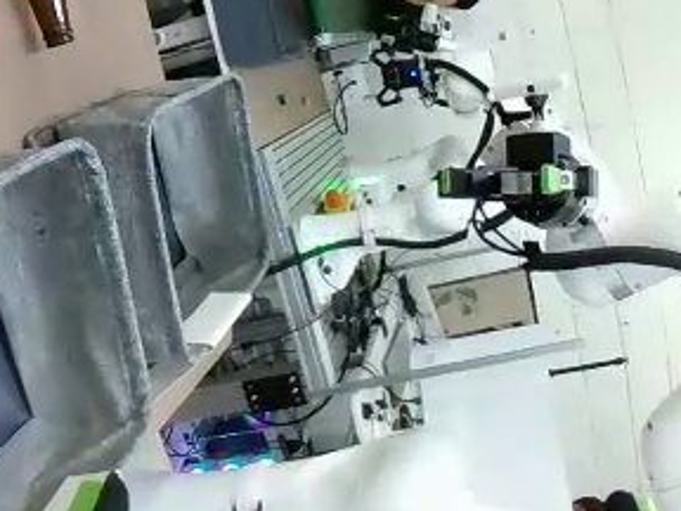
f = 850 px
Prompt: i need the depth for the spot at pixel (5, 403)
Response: The depth at the spot at pixel (5, 403) is 59.6 cm.

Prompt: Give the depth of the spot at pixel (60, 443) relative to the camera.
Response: By my estimate, the spot at pixel (60, 443) is 64.6 cm from the camera.

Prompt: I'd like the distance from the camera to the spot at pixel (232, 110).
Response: The estimated depth of the spot at pixel (232, 110) from the camera is 102.0 cm.

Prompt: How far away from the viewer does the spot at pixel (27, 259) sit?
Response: The range from the camera to the spot at pixel (27, 259) is 67.0 cm.

